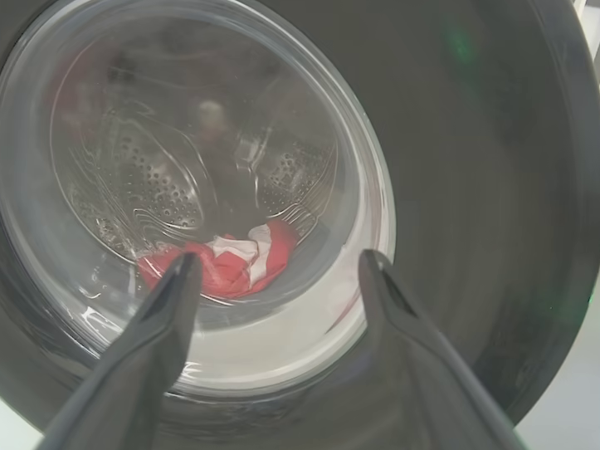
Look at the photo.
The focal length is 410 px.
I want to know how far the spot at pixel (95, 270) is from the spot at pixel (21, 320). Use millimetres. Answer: 73 millimetres
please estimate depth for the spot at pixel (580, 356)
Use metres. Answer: 0.895 metres
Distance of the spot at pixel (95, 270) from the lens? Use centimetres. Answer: 37.8 centimetres
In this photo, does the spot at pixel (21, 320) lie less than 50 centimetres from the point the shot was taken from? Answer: yes
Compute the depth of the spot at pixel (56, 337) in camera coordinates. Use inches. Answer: 13.6 inches
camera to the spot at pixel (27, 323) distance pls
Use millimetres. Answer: 342 millimetres
